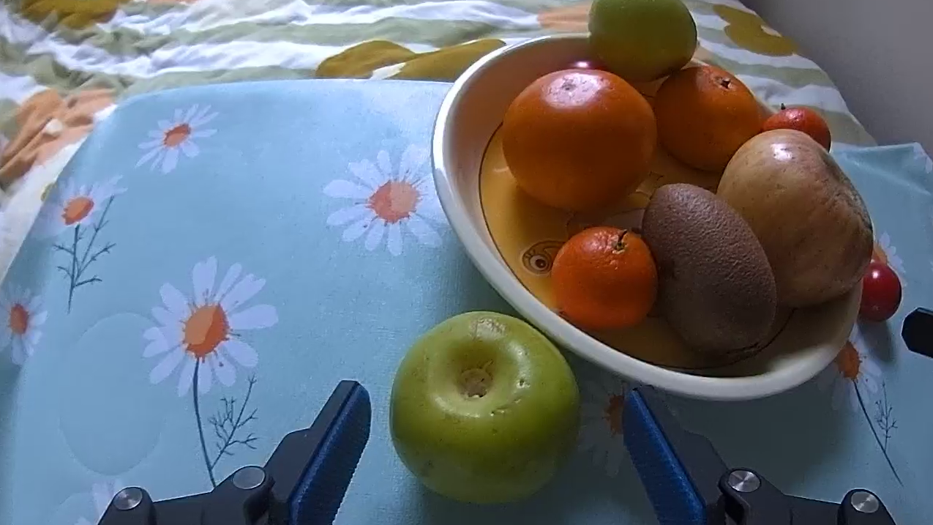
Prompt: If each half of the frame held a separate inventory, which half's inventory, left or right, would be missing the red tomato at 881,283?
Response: left

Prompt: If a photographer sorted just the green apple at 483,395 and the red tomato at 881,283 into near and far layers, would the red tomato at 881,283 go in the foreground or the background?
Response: the background

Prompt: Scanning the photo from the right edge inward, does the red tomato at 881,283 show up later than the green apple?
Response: no

